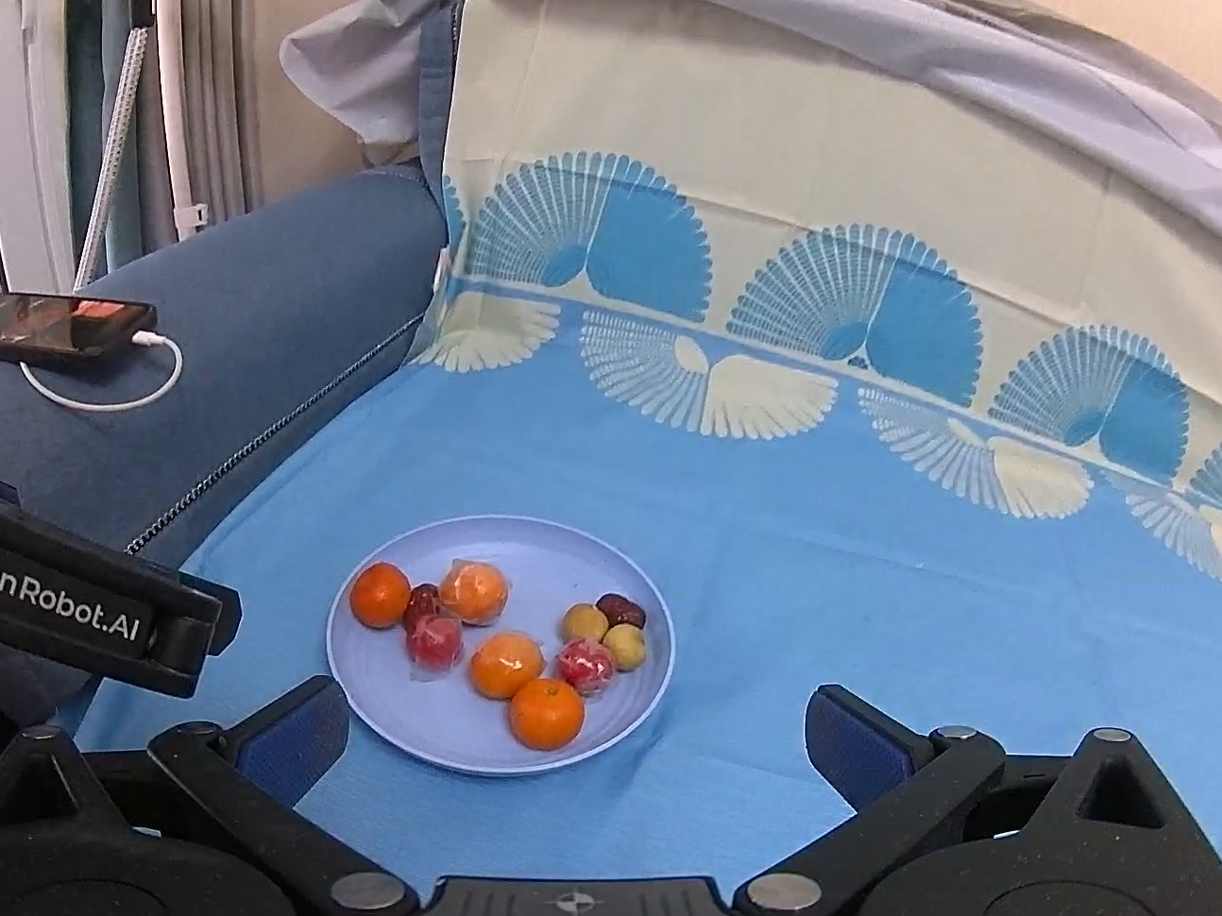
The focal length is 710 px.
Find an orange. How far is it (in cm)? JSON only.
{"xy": [544, 707], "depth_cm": 35.3}
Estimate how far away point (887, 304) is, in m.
0.659
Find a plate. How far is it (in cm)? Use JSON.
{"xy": [554, 567], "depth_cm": 46.6}
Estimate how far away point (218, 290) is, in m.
0.466
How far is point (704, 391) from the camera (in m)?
0.681
